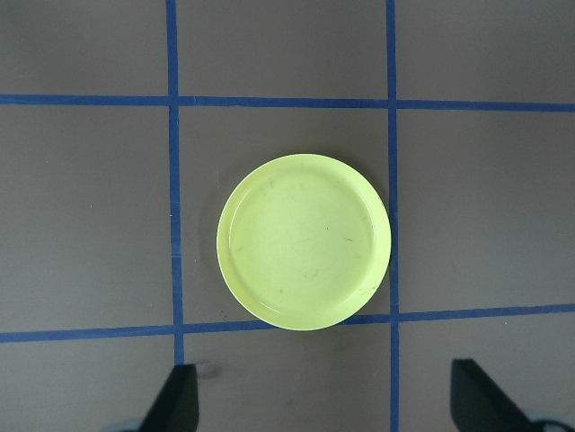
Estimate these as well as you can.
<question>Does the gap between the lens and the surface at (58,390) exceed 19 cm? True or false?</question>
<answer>true</answer>
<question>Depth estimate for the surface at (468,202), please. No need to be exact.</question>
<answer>48 cm</answer>
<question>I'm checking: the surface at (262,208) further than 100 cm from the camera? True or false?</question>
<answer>false</answer>
